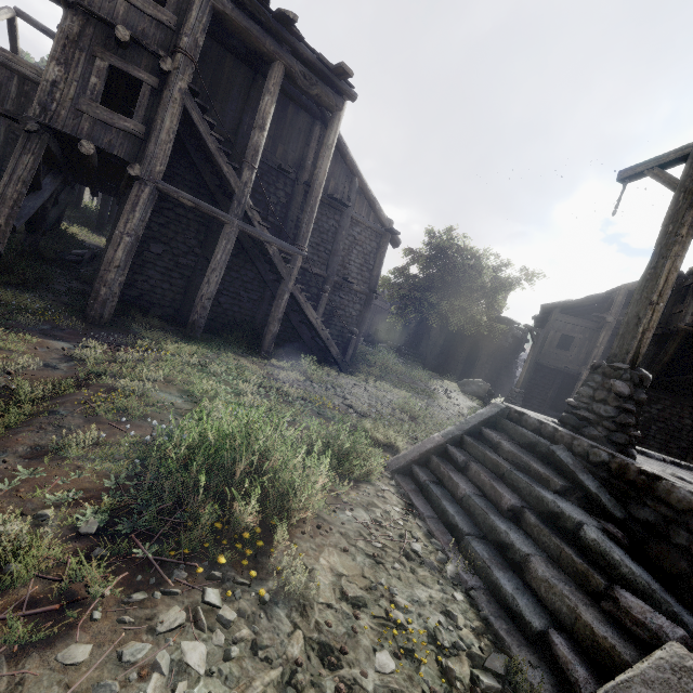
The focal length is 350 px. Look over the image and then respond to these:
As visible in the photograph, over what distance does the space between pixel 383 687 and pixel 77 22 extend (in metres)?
12.6

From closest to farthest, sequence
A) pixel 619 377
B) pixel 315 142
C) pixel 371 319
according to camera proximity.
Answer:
1. pixel 619 377
2. pixel 315 142
3. pixel 371 319

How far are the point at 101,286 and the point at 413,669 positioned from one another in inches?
396

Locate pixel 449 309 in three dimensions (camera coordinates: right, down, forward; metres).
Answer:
(7.93, -2.86, 26.56)

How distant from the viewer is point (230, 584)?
2467mm

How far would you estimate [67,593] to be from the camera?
6.63ft

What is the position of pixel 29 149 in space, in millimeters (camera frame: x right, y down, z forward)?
(-7070, -4387, 7734)

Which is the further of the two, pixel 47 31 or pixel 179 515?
pixel 47 31

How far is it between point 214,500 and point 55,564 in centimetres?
130

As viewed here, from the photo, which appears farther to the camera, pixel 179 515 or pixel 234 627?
pixel 179 515

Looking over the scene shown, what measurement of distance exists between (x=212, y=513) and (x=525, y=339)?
32.7m

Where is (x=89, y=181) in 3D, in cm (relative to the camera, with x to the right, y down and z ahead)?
(-873, -560, 1176)

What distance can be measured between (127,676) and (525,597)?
10.1 ft

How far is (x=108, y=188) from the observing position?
13.8m

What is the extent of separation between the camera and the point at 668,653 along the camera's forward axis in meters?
2.24

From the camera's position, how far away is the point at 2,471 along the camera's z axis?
9.52 ft

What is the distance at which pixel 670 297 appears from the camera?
1678 cm

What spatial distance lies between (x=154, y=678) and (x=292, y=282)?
10.8 m

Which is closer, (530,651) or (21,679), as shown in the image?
(21,679)

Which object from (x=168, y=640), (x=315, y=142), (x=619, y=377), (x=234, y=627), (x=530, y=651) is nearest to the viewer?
(x=168, y=640)

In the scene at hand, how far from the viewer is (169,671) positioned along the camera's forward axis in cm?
181

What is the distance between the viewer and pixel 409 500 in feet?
15.6

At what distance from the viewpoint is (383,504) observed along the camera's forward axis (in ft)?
14.5
